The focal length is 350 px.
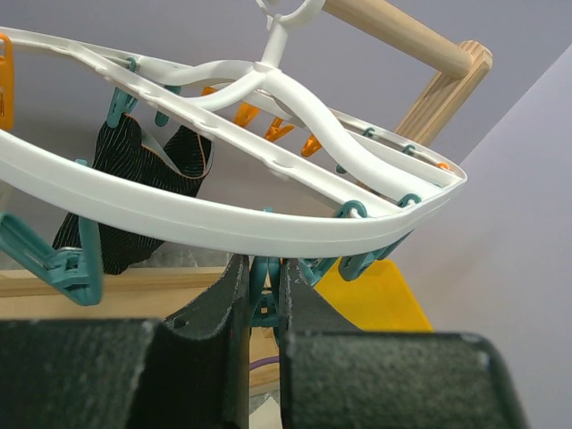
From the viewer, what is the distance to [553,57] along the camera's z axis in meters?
0.751

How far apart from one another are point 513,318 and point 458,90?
66.3 cm

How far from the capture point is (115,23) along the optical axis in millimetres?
412

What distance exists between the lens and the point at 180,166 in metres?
0.499

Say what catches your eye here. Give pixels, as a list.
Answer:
- teal clothespin (265, 300)

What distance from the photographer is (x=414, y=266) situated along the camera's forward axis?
1.023 metres

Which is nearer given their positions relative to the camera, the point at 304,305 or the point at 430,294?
the point at 304,305

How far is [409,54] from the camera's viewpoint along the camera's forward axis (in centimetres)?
33.7

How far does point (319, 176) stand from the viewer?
19.3cm

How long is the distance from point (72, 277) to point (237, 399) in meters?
0.116

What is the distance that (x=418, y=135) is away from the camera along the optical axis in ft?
1.370

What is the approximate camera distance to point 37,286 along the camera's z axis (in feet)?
1.758

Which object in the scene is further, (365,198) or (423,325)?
(423,325)

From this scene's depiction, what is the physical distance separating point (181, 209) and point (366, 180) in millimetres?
157

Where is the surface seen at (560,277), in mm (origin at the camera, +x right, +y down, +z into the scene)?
(587, 129, 736)

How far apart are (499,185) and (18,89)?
946 millimetres

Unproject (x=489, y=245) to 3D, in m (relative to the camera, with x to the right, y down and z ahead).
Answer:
(0.505, 0.070, 0.856)

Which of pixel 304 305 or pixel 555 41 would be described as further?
pixel 555 41
